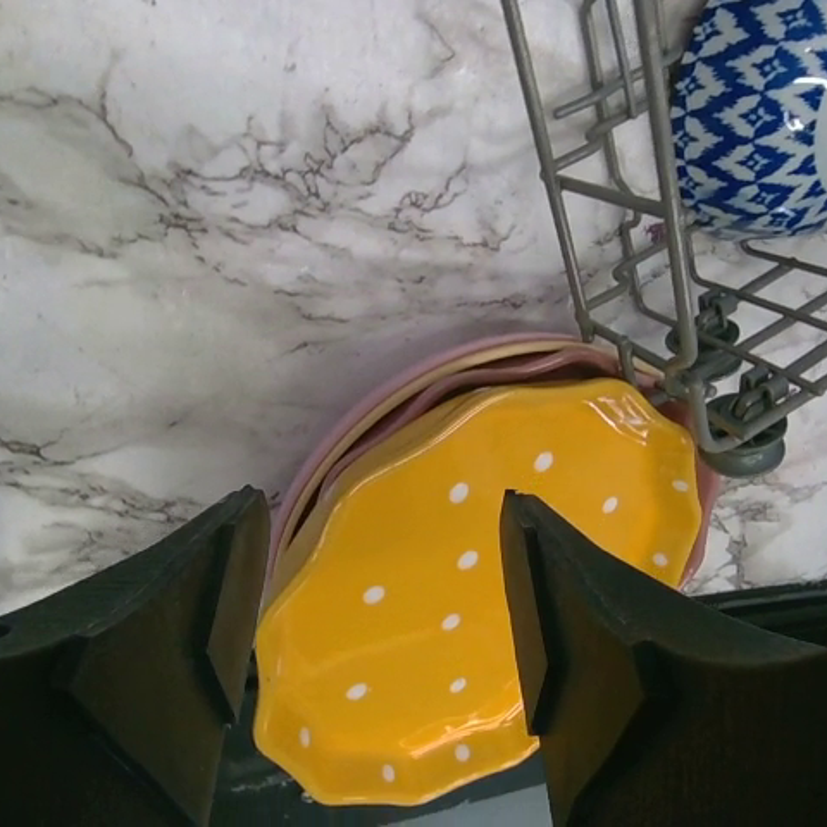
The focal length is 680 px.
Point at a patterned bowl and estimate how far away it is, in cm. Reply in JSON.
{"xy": [812, 102], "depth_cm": 22.2}
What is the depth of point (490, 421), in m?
0.22
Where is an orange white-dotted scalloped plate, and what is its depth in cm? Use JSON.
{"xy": [391, 705], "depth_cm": 27.2}
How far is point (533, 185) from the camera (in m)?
0.25
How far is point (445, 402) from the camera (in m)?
0.23
